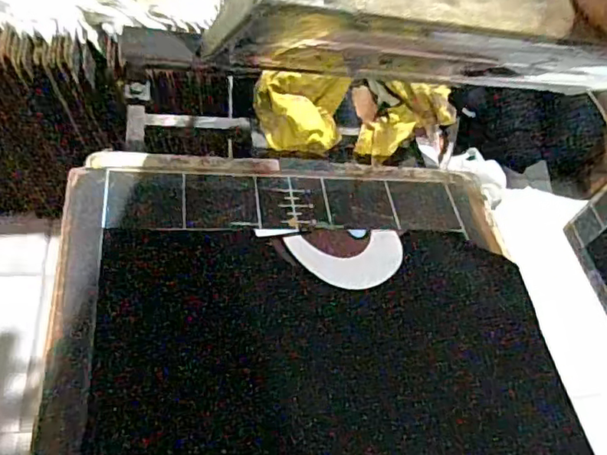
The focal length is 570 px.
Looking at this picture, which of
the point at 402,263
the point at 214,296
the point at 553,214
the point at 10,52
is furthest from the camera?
the point at 553,214

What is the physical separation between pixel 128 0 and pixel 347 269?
2.850 ft

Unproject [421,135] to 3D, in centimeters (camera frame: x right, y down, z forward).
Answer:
(21.2, -16.6, 102.0)

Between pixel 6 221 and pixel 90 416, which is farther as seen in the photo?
pixel 6 221

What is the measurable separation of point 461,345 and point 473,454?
0.128 metres

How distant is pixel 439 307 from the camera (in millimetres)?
717

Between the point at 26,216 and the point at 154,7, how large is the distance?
2.169 feet

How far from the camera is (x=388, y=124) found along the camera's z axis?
96.9cm

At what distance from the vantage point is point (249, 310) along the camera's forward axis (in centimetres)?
68.1

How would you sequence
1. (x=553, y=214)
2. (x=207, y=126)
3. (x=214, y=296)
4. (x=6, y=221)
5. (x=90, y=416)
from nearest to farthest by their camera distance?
(x=90, y=416), (x=214, y=296), (x=207, y=126), (x=6, y=221), (x=553, y=214)

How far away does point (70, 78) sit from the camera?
1209 mm

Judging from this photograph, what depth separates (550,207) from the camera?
1930 mm

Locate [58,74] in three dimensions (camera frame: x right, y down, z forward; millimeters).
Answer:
(-519, -324, 1202)

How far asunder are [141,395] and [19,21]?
3.086 feet

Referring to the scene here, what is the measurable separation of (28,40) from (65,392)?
0.880 meters

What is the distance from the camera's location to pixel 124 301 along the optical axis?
64.9cm

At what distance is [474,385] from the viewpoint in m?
0.650

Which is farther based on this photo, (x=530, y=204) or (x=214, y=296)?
(x=530, y=204)

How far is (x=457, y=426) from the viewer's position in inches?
24.45

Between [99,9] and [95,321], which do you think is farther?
[99,9]

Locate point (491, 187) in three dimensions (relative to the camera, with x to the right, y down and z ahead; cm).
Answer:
(65.3, -14.0, 196.7)

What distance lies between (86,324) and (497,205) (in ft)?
5.496

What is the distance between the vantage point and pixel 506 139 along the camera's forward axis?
6.648 ft
